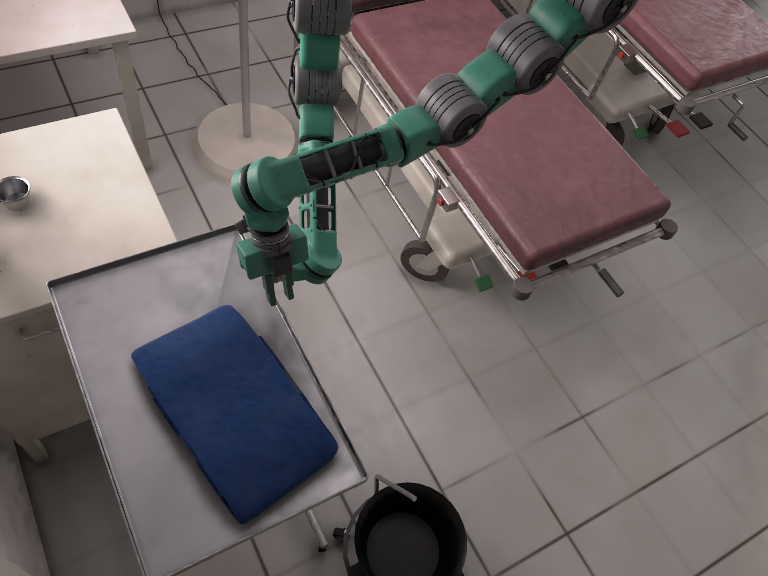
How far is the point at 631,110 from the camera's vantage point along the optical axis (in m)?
2.892

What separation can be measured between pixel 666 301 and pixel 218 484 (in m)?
2.202

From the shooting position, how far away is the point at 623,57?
2632mm

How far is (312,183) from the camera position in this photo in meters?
1.076

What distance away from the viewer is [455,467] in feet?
7.234

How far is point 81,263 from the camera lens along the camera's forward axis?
58.99 inches

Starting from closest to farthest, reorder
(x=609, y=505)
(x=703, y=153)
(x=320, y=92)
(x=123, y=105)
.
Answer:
(x=320, y=92) → (x=609, y=505) → (x=123, y=105) → (x=703, y=153)

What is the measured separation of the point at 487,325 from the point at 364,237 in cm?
59.3

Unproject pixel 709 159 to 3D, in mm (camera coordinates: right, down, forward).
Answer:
(1559, -615, 3222)

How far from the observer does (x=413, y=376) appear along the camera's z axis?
2.362 m

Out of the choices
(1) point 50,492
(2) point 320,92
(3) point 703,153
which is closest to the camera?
(2) point 320,92

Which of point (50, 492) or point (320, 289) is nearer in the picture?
point (50, 492)

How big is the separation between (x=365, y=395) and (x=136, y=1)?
2149 mm

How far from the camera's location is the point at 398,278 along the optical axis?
258.0 centimetres

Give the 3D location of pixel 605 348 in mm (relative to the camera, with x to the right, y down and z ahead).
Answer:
(838, 229, 2545)

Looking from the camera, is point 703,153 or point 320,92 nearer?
point 320,92

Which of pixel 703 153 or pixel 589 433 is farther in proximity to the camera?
pixel 703 153

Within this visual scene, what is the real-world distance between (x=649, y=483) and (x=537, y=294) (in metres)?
0.789

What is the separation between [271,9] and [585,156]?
1.976 meters

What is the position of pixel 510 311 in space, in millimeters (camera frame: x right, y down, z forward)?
(484, 90, 2573)

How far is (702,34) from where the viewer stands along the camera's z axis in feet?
8.468

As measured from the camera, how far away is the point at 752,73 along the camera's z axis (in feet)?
8.679

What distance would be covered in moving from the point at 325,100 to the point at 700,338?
76.06 inches
